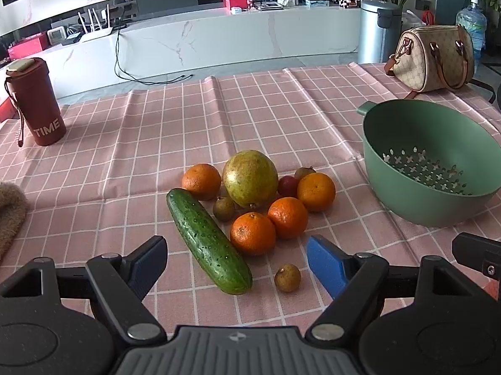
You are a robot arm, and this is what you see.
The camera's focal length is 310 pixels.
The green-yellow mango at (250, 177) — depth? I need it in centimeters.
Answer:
Roughly 32.5 cm.
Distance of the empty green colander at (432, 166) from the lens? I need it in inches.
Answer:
Roughly 15.2 in.
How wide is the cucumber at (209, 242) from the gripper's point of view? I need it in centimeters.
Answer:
About 3.7 cm across.
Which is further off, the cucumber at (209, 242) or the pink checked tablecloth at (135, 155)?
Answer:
It would be the pink checked tablecloth.
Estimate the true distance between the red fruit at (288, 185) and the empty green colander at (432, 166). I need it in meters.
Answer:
Roughly 0.226 m in a straight line.
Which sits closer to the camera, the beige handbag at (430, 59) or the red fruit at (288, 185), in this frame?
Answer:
Should be the red fruit.
